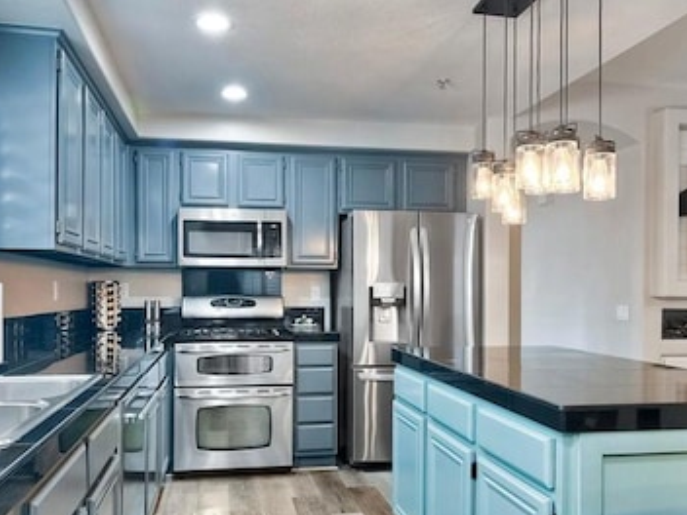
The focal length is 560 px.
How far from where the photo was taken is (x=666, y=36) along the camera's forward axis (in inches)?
128

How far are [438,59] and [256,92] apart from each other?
3.74 ft

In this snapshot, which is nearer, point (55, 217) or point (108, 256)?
point (55, 217)

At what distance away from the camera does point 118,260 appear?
353 centimetres

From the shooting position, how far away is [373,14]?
2588 mm

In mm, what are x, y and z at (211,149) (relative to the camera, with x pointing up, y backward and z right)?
(786, -4113, -975)

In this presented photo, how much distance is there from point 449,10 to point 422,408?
1.73 meters

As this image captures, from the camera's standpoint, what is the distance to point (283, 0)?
245 cm

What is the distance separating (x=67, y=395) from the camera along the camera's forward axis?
144cm

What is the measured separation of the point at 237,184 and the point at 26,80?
1977 mm

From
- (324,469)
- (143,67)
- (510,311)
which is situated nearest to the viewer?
(143,67)

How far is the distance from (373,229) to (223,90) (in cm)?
134

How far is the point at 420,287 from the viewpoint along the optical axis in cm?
395

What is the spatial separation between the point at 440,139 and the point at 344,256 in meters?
1.16

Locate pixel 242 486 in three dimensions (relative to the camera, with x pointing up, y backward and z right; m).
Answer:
(-1.44, -3.42, -0.64)

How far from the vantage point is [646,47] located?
340 centimetres

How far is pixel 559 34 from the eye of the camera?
2.80 meters

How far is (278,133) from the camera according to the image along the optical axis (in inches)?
161

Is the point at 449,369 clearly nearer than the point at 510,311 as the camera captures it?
Yes

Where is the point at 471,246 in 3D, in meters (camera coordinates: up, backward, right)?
(0.07, -4.05, 0.89)

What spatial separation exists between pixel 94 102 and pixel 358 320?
2.11 metres

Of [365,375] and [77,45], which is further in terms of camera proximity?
[365,375]

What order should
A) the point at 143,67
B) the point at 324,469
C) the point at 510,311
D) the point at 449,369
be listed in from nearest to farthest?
1. the point at 449,369
2. the point at 143,67
3. the point at 324,469
4. the point at 510,311
